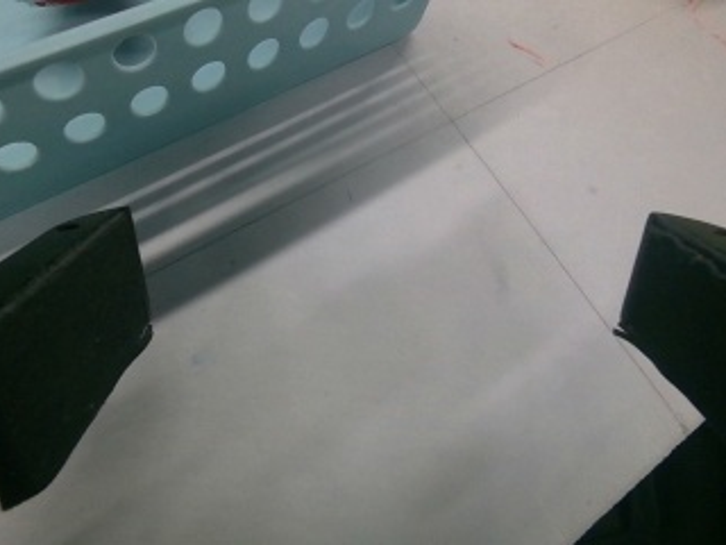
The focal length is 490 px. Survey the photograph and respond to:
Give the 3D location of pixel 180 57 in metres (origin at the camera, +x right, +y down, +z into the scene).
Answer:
(-0.038, -0.045, 0.102)

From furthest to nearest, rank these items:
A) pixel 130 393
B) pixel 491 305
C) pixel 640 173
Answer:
pixel 640 173, pixel 491 305, pixel 130 393

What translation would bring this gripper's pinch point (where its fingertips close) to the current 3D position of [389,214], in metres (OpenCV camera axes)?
(0.005, -0.011, 0.028)

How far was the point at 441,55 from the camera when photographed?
15.8cm

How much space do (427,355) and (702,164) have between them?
0.116m

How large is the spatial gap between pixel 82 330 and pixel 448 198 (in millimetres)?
101

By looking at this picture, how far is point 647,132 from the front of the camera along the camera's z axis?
0.532ft

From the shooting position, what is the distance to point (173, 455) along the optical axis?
107 mm

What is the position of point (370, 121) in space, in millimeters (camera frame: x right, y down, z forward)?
(2, -44, 145)

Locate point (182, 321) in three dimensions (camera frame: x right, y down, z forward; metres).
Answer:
(-0.043, 0.012, 0.117)

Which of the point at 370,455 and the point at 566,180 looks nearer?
the point at 370,455

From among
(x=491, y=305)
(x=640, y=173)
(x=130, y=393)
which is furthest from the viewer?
(x=640, y=173)

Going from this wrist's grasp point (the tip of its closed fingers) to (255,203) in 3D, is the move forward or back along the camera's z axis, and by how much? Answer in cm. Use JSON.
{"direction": "forward", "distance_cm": 2.3}

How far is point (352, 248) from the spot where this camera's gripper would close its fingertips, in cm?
2.4

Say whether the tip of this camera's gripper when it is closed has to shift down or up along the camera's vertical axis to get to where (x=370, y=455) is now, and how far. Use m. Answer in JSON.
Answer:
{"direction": "down", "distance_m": 0.047}

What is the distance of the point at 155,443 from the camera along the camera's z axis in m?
0.107

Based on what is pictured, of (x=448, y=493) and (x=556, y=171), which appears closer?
(x=448, y=493)

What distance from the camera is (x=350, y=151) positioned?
5.54 inches

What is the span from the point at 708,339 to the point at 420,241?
7.4 centimetres

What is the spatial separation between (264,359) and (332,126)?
0.069 metres

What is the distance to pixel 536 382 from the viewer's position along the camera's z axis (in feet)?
0.419

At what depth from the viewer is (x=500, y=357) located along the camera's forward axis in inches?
5.05

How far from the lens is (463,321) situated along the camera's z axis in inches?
5.10

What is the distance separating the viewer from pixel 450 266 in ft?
0.440

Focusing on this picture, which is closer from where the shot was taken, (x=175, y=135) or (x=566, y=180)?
(x=175, y=135)

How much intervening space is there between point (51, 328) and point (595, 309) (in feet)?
0.424

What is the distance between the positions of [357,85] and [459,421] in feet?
0.328
